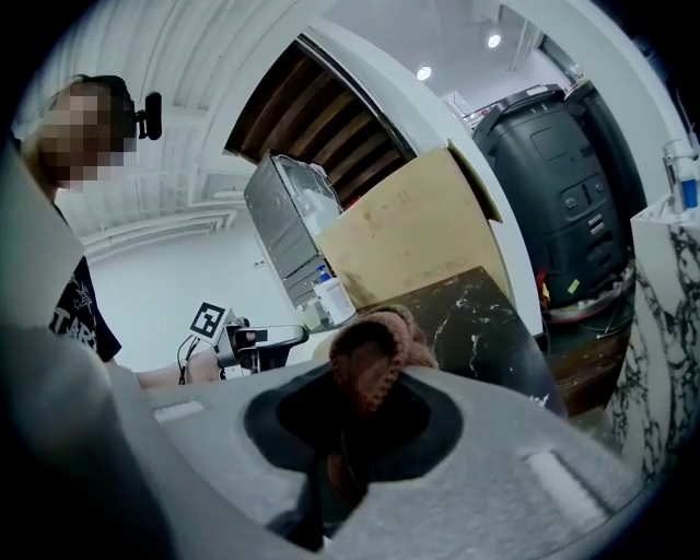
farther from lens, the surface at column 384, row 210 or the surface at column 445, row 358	surface at column 384, row 210
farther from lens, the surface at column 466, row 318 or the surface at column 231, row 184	surface at column 231, row 184
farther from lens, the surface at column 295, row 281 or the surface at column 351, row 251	surface at column 295, row 281
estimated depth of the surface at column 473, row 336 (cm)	17.6
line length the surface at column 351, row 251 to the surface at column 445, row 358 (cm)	44.8
